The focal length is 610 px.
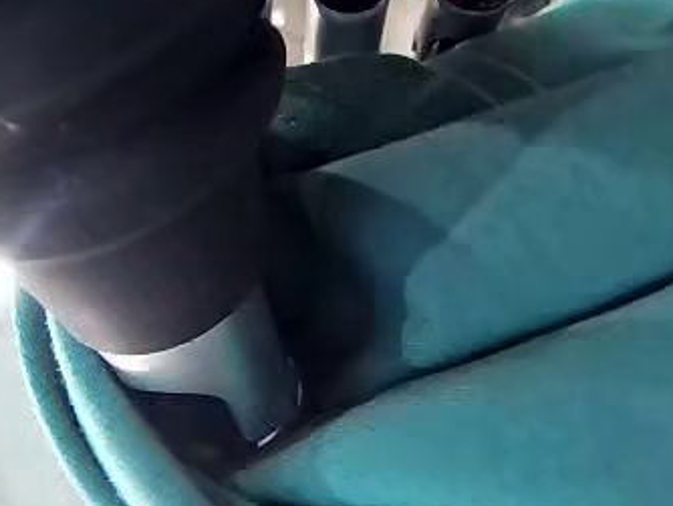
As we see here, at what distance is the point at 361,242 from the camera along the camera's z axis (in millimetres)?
75

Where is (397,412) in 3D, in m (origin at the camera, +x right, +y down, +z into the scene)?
(0.007, 0.018, 0.071)

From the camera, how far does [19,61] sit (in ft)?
0.15

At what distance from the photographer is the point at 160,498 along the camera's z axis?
6.5 centimetres

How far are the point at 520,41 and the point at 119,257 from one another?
2.63 inches

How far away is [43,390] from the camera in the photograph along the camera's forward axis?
0.214 ft

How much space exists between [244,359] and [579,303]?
37 millimetres

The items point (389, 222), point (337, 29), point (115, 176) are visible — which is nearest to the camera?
point (115, 176)

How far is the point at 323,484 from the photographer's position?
2.77 inches

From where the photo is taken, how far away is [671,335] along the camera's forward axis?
6.9 cm

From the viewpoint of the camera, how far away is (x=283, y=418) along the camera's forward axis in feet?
0.26

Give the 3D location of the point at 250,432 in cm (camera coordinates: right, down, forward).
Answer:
(-1.1, 2.3, 7.7)

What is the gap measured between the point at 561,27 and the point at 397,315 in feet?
0.16

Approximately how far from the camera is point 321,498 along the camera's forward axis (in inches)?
2.79

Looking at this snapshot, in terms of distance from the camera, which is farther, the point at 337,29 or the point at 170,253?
the point at 337,29
